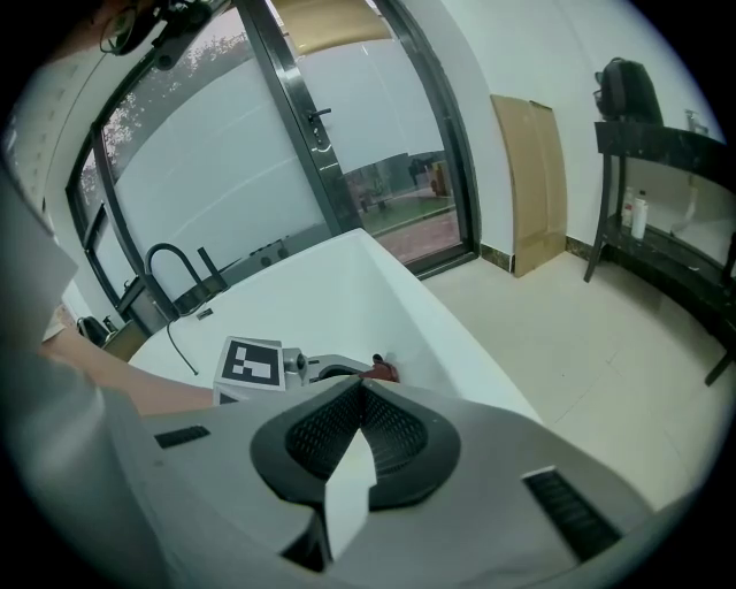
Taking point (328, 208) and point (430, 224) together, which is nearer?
point (328, 208)

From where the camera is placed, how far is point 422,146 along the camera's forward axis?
2.604ft

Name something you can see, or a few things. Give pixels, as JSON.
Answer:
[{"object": "black shelf", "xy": [666, 144]}, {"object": "black faucet", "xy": [192, 255]}, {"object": "cloth", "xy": [382, 372]}]

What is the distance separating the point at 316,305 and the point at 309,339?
0.500 ft

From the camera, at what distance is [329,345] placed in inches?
26.52

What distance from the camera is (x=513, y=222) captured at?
743 mm

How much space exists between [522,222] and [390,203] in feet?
2.49

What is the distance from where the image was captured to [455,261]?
3.739ft

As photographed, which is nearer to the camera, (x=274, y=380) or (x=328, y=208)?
(x=274, y=380)

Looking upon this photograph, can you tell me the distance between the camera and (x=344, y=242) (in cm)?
55.2

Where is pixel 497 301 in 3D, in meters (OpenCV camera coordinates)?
(0.695, 0.042, 0.795)

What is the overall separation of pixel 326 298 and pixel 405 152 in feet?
2.99

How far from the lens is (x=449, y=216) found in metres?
1.04

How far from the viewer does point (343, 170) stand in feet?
2.68

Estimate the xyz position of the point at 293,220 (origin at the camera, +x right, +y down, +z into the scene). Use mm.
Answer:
(-421, -428, 920)

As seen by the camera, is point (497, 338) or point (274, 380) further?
point (497, 338)

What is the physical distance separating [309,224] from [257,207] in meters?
0.33

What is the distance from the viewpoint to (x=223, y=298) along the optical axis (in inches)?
21.66
